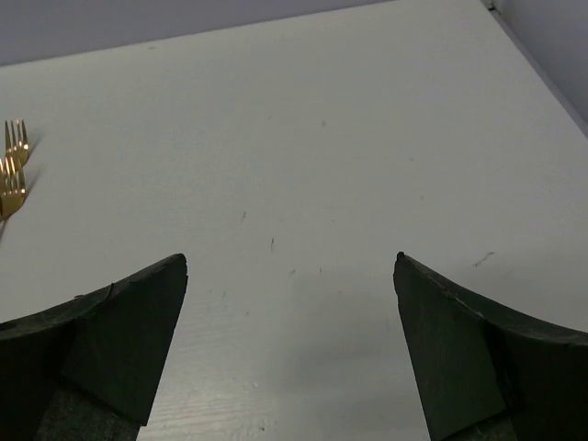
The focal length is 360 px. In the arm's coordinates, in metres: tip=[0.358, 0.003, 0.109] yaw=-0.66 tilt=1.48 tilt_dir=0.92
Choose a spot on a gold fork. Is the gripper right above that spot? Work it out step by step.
Gold fork: at (13, 187)
Going straight down, the gripper lands at: (314, 336)
Gap right in the image ≈ -0.279 m
Gap up in the image ≈ 0.142 m
Image right, in the arm's axes = (cos(yaw), sin(yaw)) = (cos(-0.66), sin(-0.66)) = (0.790, -0.613)
Image up, in the arm's axes = (-sin(yaw), cos(yaw)) = (0.613, 0.790)
Move = gap right × image right + gap up × image up = -0.279 × (0.790, -0.613) + 0.142 × (0.613, 0.790) = (-0.133, 0.283) m
Goal = tip + move = (0.358, 0.003) + (-0.133, 0.283) = (0.225, 0.286) m
Distance to move = √((-0.133)² + 0.283²) = 0.313 m
Lined up (within 0.02 m)? 0.313 ≥ 0.02, so no
